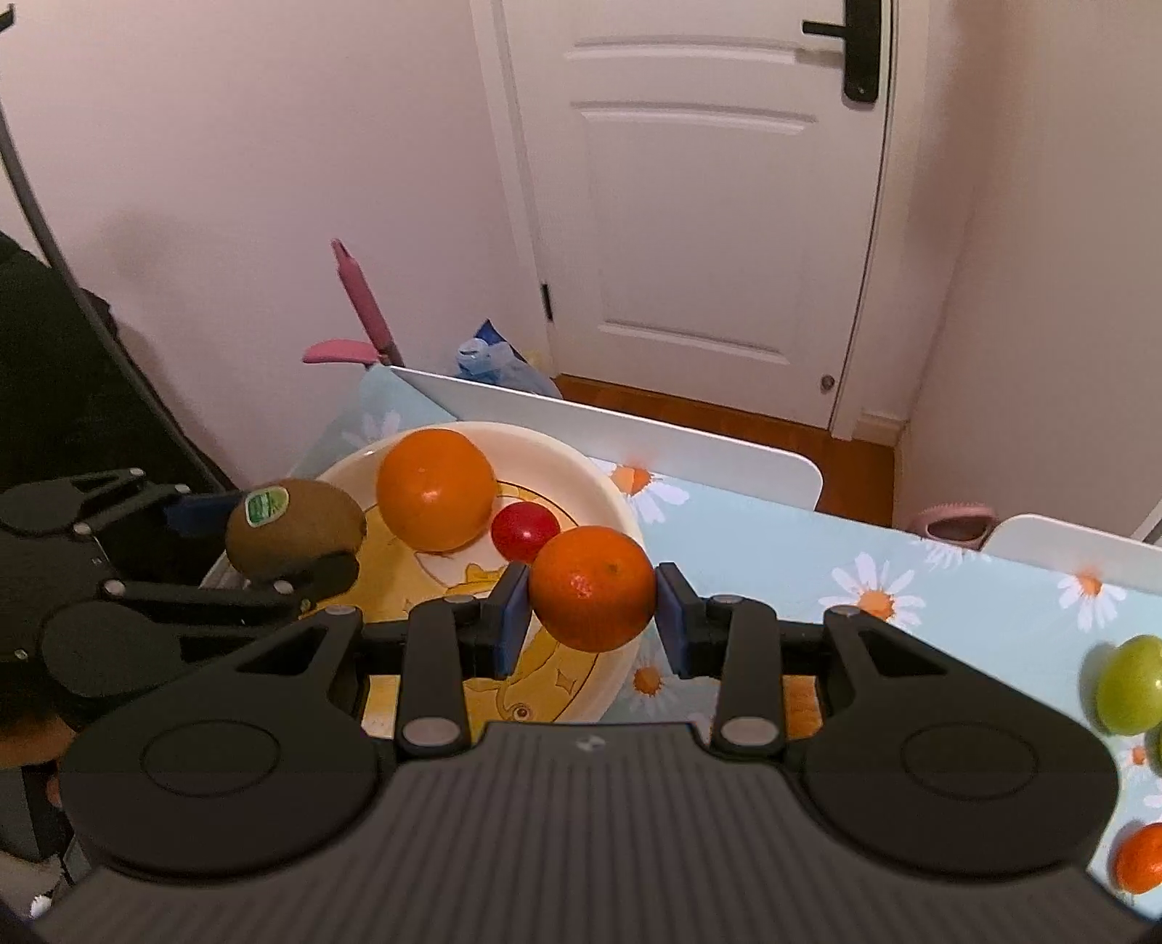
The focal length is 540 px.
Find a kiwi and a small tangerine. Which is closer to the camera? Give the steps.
Kiwi: pixel (291, 534), depth ~ 18.6 cm
Small tangerine: pixel (592, 589), depth ~ 12.5 cm
Depths: 12.5 < 18.6
Closer to the camera: small tangerine
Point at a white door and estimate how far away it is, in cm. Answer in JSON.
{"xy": [712, 218], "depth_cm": 103.8}
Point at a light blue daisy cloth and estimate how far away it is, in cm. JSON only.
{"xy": [908, 582], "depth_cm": 23.2}
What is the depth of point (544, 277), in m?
1.327
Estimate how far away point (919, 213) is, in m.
0.823
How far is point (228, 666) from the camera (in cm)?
6.2
